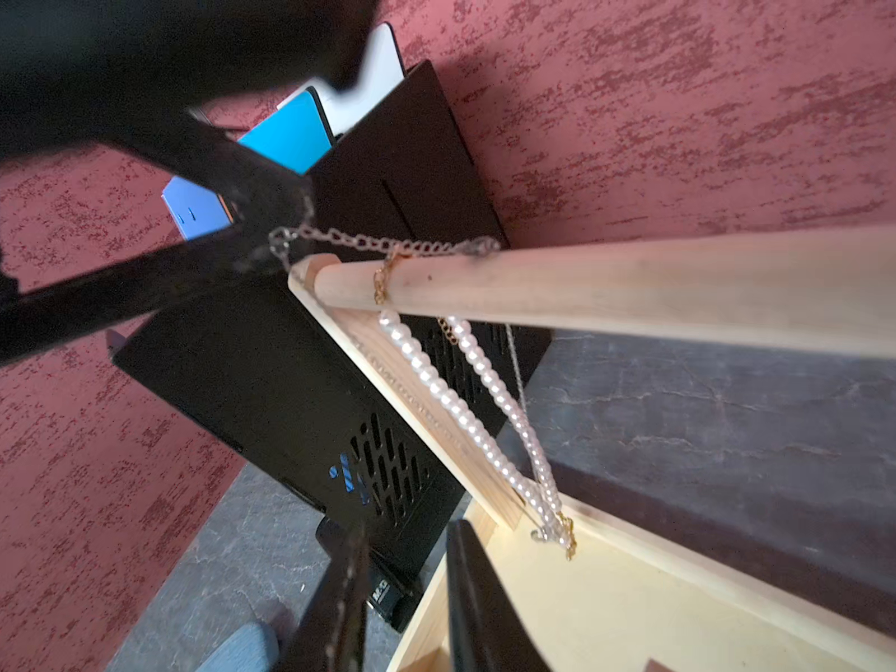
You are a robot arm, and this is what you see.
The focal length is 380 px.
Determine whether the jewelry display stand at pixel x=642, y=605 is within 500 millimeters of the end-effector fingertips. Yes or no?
yes
